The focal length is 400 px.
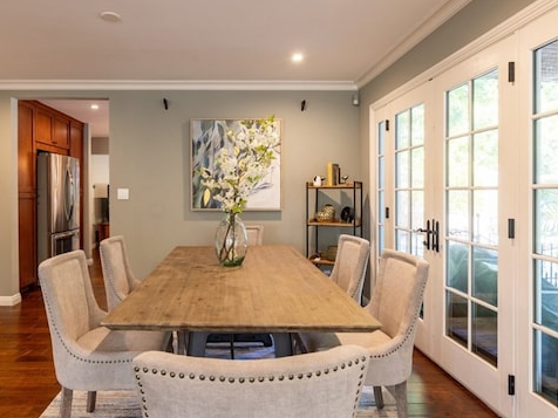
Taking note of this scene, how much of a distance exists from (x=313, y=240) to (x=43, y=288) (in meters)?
3.16

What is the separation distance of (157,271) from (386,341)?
3.87 feet

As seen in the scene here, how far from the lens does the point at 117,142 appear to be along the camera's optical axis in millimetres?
4110

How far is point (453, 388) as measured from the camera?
256 cm

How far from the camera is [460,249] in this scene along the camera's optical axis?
261cm

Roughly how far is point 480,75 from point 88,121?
19.7 ft

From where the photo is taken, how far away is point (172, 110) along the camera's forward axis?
13.7ft

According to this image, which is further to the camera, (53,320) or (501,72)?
(501,72)

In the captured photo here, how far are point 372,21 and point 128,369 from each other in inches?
104

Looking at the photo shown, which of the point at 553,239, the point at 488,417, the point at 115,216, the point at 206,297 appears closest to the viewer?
the point at 206,297

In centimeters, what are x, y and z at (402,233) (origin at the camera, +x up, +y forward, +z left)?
(-20, 343, -103)

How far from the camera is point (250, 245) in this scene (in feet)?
11.5

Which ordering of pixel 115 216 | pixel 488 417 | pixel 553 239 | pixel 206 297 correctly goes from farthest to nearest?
pixel 115 216, pixel 488 417, pixel 553 239, pixel 206 297

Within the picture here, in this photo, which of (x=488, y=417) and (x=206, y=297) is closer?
(x=206, y=297)

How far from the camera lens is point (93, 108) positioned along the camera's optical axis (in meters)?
5.42

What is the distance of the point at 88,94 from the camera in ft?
13.4

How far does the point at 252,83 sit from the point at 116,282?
8.87 ft

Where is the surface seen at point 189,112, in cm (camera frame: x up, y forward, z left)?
(104, 419, 97)

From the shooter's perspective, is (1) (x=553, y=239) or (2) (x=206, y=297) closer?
(2) (x=206, y=297)

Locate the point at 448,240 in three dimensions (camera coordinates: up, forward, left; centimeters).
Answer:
(-21, 272, -110)

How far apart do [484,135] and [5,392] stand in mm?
3191

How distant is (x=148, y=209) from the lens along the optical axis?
13.7 ft

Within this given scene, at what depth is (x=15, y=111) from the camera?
4120mm
